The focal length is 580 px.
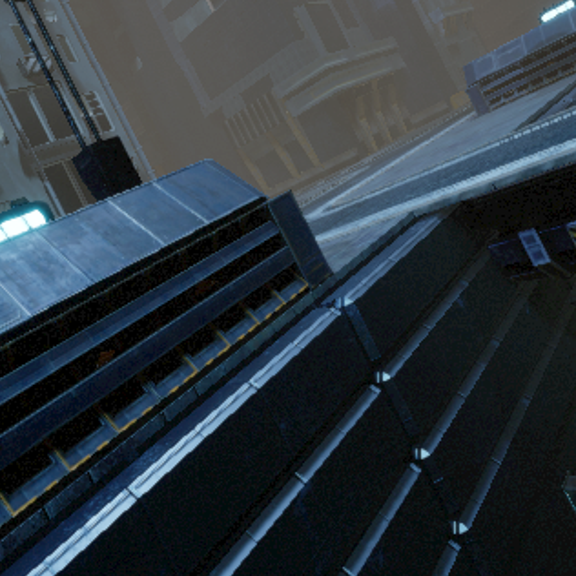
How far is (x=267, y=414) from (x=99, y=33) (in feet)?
134

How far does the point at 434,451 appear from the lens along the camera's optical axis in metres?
7.25

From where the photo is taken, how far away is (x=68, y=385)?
4850 mm

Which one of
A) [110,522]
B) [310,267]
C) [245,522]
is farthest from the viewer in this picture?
[310,267]

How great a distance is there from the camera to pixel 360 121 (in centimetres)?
3693

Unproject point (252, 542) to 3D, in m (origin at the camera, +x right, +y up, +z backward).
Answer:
(-0.34, -2.02, -5.11)

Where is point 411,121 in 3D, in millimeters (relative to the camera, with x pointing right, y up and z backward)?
(8625, 12182, -42546)

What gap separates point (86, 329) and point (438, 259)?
17.2 feet

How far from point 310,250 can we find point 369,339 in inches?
48.3

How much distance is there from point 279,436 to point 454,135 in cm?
1632

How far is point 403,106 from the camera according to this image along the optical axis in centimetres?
4237

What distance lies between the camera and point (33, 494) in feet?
14.0

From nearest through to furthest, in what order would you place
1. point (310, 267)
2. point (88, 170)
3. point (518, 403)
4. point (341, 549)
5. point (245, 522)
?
point (245, 522)
point (341, 549)
point (310, 267)
point (88, 170)
point (518, 403)

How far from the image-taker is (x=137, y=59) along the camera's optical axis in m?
38.7

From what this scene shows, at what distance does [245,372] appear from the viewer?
19.1 ft

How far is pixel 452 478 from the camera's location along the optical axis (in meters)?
7.37

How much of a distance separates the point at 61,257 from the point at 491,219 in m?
6.43

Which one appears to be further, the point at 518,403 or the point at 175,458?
the point at 518,403

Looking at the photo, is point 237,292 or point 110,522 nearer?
point 110,522

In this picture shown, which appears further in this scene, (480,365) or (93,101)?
(93,101)

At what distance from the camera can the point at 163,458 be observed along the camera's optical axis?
185 inches

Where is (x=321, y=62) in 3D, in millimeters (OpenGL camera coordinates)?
(1908, 13315, -33502)

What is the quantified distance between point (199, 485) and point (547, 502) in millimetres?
6267
